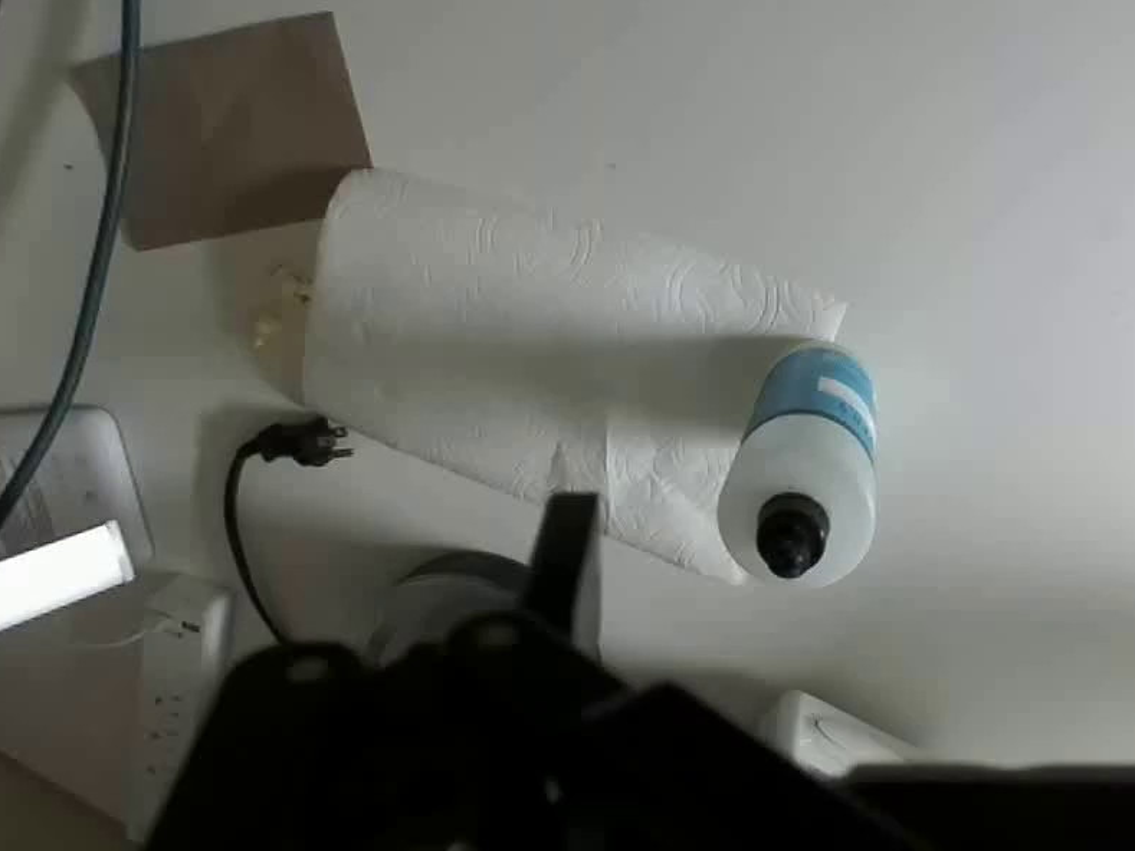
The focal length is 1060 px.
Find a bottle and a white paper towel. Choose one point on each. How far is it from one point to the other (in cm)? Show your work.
Bottle: at (797, 498), depth ≈ 39.9 cm
White paper towel: at (541, 347), depth ≈ 58.3 cm
Gap across the image ≈ 14.0 cm
Depth gap = 58.3 - 39.9 = 18.4 cm
Total distance = √(gap across the image² + depth gap²) = √(14.0² + 18.4²) = 23.1 cm
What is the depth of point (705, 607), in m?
0.63
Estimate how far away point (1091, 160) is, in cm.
51.1
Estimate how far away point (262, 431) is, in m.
0.63
